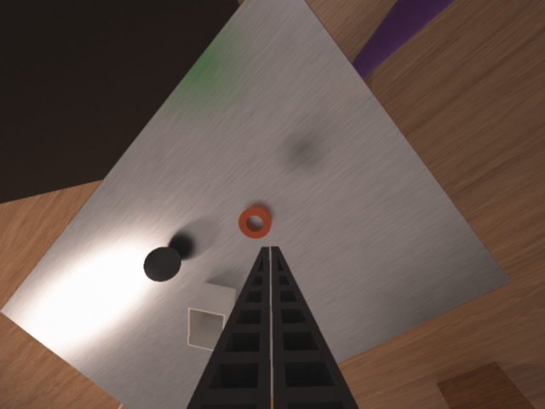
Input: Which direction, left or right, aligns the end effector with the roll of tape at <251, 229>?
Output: left
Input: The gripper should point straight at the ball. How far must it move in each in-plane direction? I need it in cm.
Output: left by 19.5 and down by 18.2
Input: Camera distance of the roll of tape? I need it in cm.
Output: 39.8
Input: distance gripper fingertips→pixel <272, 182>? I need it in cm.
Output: 27.3
